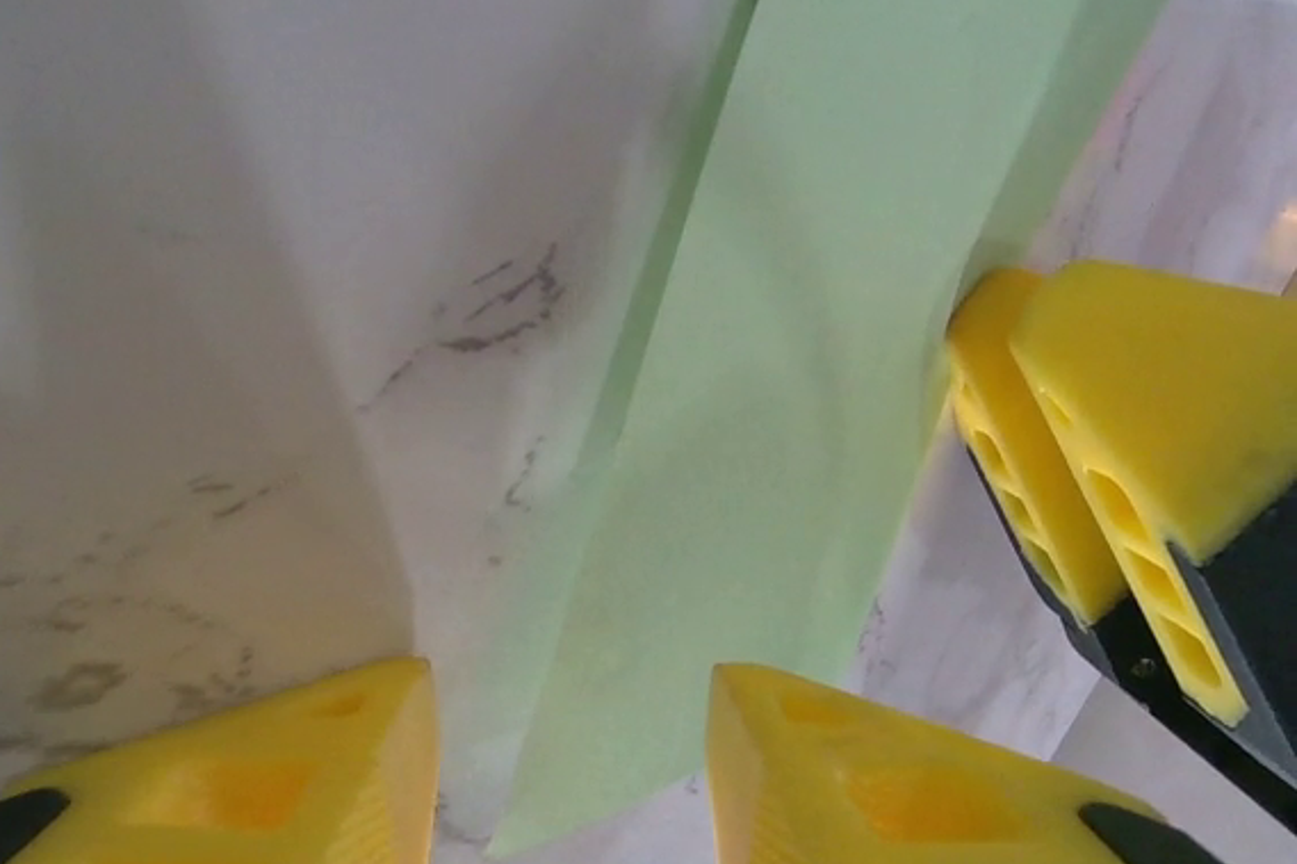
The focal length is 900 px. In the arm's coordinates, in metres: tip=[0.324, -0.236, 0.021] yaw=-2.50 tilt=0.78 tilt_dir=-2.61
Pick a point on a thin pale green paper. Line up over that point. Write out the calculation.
Thin pale green paper: pixel (944, 35)
Spot straight below the gripper: (511, 654)
Error right in the image ≈ 0.071 m
Error up in the image ≈ 0.057 m
Image right, in the arm's axes = (cos(yaw), sin(yaw)) = (cos(-2.50), sin(-2.50)) = (-0.801, -0.598)
Image up, in the arm's axes = (-sin(yaw), cos(yaw)) = (0.598, -0.801)
Move = error right * image right + error up * image up = 0.071 * (-0.801, -0.598) + 0.057 * (0.598, -0.801) = (-0.023, -0.088) m
New position = tip + move = (0.324, -0.236) + (-0.023, -0.088) = (0.301, -0.324) m
Distance to move = sqrt((-0.023)^2 + (-0.088)^2) = 0.091 m
Lined up before the move (within 0.02 m)? 0.091 >= 0.02, so no
